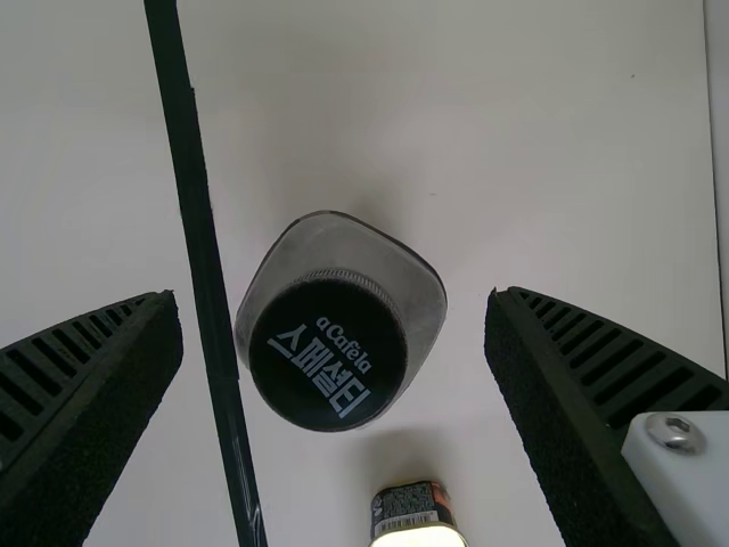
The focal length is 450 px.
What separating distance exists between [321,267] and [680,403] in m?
0.080

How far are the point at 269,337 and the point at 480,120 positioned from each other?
206mm

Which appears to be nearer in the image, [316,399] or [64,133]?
[316,399]

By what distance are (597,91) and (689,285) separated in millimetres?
129

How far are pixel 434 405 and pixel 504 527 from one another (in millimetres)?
94

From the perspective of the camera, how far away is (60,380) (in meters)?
0.078

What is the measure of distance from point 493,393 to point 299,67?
22.8 centimetres

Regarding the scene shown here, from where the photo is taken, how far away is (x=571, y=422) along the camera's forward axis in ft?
0.229

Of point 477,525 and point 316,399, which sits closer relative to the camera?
point 316,399

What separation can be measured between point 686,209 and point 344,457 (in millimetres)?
258

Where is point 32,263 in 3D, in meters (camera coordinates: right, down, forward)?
(-0.205, -0.006, 0.273)

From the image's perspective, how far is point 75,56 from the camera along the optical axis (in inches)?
10.26

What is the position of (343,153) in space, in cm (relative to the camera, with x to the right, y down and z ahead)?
(-1.3, -7.0, 26.4)

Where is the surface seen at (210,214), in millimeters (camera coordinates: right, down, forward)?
(-93, -35, 268)

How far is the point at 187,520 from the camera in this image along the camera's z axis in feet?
0.942

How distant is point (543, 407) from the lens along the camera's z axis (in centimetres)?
8.1

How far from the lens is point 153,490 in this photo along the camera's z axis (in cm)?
28.5

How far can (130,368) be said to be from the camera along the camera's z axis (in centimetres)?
8.9

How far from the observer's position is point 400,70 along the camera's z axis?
25.9 centimetres

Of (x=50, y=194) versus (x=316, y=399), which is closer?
(x=316, y=399)

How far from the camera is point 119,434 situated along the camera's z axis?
85 mm
